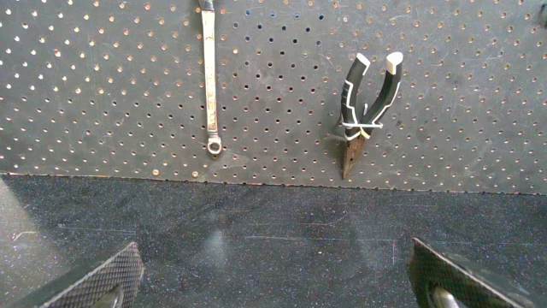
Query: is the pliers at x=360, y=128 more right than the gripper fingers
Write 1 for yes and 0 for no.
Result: 1
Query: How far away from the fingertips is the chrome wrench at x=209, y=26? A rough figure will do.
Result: About 0.27 metres.
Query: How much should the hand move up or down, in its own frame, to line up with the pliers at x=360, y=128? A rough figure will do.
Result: 0.04 metres down.
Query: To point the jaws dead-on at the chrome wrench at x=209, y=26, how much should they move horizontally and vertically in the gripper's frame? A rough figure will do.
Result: 0.08 metres to the left; 0.07 metres up.
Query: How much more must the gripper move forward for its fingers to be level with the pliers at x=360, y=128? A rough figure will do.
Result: Approx. 0.23 metres.
